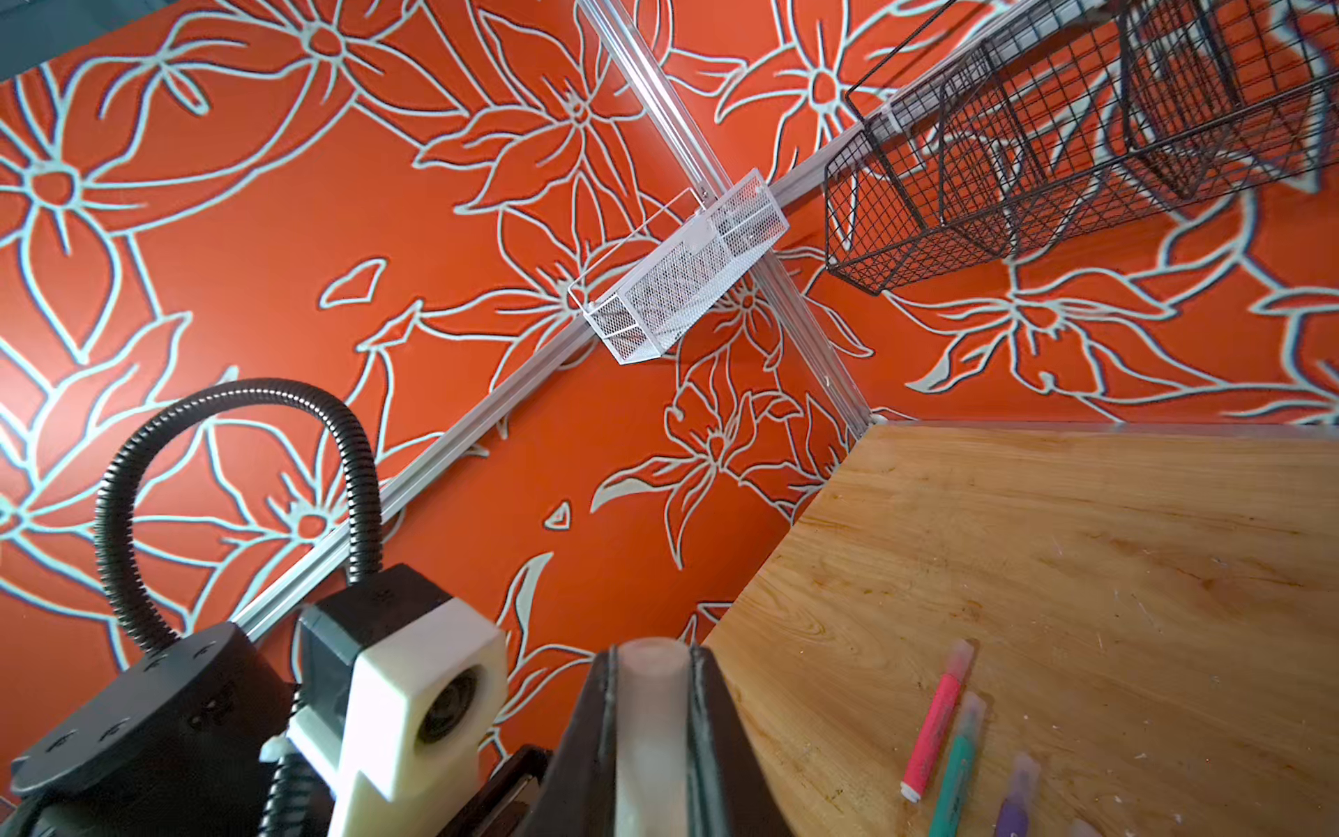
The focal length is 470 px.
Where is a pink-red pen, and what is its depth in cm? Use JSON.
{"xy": [959, 658], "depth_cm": 42.2}
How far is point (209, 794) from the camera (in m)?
0.147
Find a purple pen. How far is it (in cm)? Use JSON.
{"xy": [1025, 774], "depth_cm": 33.6}
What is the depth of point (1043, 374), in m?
0.552
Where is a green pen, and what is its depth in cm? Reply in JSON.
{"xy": [959, 762], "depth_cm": 36.3}
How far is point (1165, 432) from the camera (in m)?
0.469
